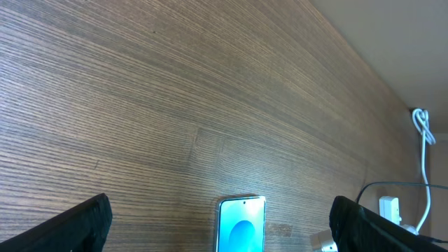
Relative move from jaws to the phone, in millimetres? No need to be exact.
19 millimeters to the right, then 139 millimeters down, then 117 millimeters forward.

